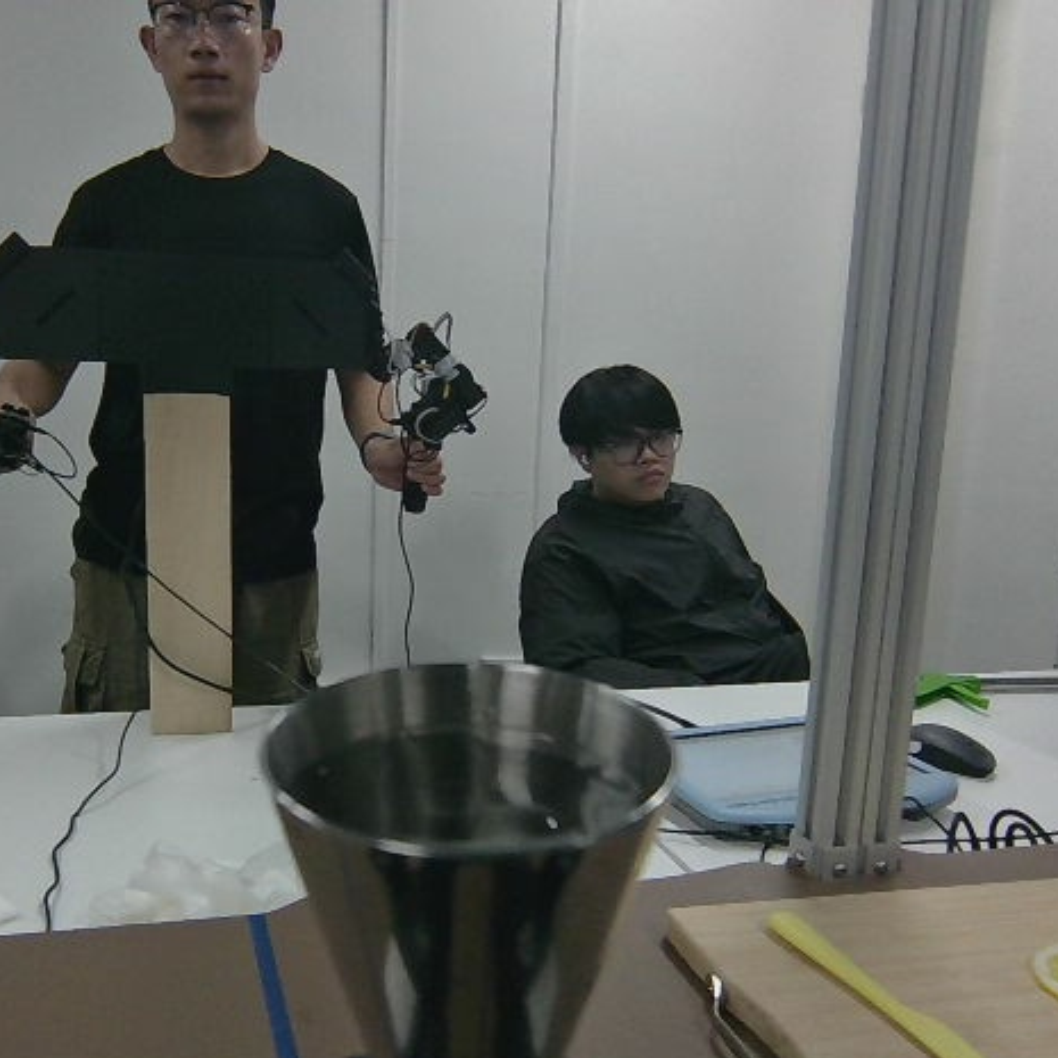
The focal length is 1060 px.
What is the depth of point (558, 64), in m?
2.51
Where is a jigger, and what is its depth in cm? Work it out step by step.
Pixel: (458, 863)
Edge pixels: (303, 878), (631, 878)
Size in the image = 631 - 303 = 328 px
Physical size ~ 6.1 cm
Distance = focal length * physical size / size in the image = 1060 * 6.1 / 328 = 19.7 cm
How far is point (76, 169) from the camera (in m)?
2.34
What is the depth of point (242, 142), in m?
1.53
